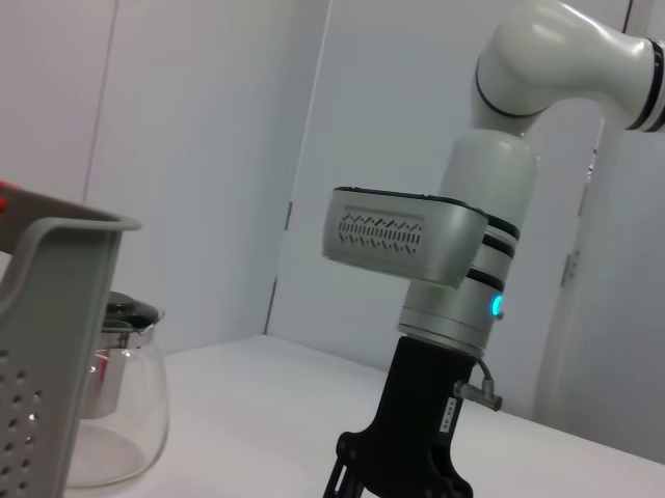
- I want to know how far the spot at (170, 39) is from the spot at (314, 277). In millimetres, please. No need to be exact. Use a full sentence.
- Between the spot at (170, 39) and the spot at (314, 277), the distance is 413 mm.
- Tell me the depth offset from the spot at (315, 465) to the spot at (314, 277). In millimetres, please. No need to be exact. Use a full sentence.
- Taking the spot at (315, 465) as the reference, the spot at (314, 277) is farther away by 403 mm.
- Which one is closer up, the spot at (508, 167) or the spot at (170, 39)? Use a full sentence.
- Comparing the spot at (508, 167) and the spot at (170, 39), the smaller distance from the camera belongs to the spot at (508, 167).
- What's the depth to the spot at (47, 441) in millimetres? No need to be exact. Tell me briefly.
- The spot at (47, 441) is at a depth of 278 mm.
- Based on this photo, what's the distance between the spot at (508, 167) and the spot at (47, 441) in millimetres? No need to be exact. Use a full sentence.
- Taking depth into account, the spot at (508, 167) and the spot at (47, 441) are 286 mm apart.
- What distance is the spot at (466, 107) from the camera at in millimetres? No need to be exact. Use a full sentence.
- The distance from the camera to the spot at (466, 107) is 883 mm.
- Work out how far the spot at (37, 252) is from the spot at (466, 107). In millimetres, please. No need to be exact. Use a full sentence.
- The 3D distance between the spot at (37, 252) and the spot at (466, 107) comes to 737 mm.
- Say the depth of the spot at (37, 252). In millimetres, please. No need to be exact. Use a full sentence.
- The estimated depth of the spot at (37, 252) from the camera is 244 mm.
